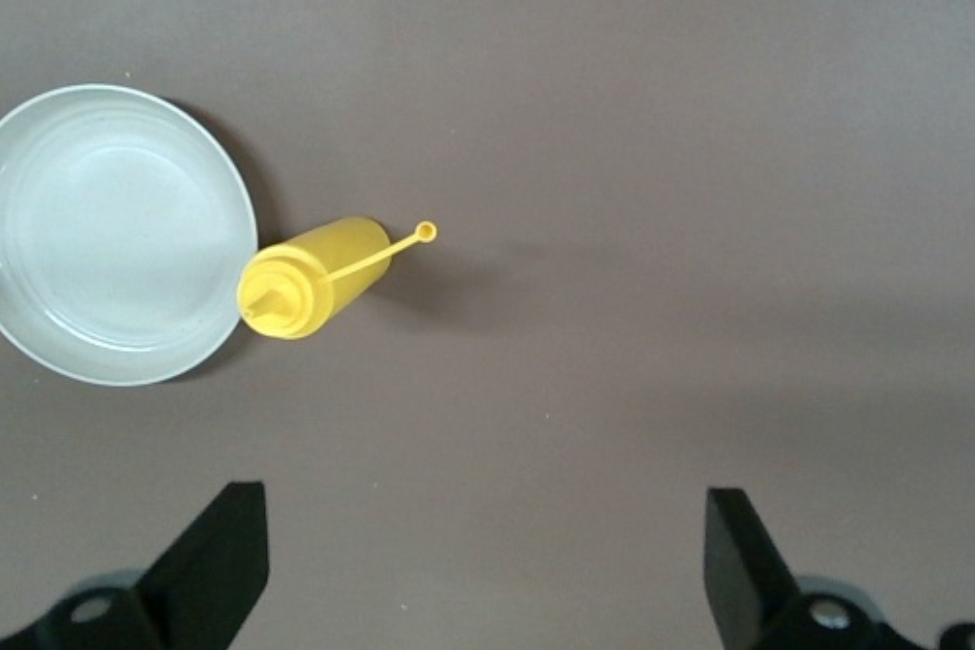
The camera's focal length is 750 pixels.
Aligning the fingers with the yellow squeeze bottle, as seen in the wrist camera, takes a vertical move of 1 cm up.
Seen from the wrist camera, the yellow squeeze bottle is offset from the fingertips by 10 cm left.
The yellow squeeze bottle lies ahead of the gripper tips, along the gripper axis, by 20 cm.
